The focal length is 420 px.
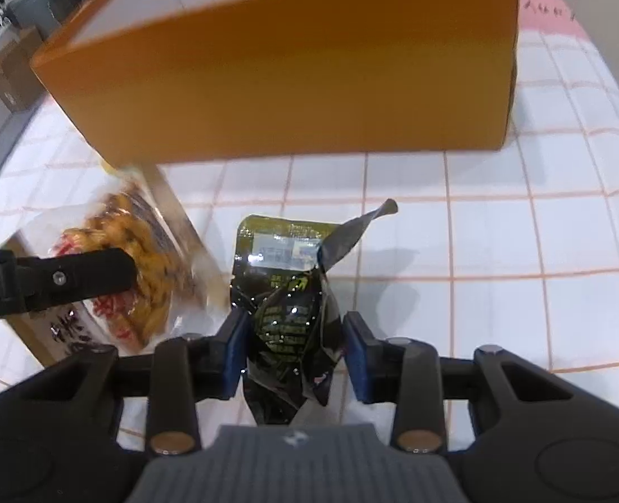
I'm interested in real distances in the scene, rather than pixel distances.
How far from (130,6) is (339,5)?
0.805 feet

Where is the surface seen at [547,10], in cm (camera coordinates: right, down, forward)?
(22.1, -21.5, 29.3)

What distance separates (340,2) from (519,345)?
6.96 inches

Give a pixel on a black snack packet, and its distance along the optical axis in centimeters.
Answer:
[290, 309], 13.4 centimeters

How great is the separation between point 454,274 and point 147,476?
0.181 meters

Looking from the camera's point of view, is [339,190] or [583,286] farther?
[339,190]

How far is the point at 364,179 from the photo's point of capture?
0.804ft

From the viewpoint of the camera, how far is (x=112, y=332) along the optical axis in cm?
16.1

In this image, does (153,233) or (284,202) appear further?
(284,202)

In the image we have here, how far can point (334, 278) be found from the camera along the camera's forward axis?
0.712 feet

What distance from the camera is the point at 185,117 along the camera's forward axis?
246 mm

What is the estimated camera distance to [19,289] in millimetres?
97

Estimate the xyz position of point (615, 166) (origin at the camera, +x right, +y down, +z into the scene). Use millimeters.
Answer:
(188, -48, 204)

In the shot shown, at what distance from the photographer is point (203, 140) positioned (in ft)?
0.868

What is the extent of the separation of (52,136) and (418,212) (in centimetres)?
37.0

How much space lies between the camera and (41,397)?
0.219ft

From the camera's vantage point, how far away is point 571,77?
24.7 cm

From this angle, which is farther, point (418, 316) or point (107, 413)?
point (418, 316)
